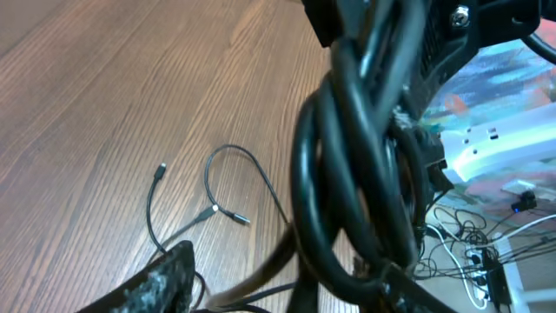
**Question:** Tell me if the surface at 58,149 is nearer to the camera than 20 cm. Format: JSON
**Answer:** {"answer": false}

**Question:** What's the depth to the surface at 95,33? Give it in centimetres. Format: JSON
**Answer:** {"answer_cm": 60.5}

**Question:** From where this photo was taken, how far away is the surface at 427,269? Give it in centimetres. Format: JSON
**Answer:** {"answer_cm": 141.3}

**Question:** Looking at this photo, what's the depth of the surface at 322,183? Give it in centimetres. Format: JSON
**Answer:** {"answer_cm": 6.9}

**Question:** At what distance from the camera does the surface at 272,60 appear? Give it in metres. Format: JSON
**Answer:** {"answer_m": 0.678}

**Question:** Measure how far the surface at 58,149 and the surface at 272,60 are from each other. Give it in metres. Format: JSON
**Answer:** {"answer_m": 0.465}

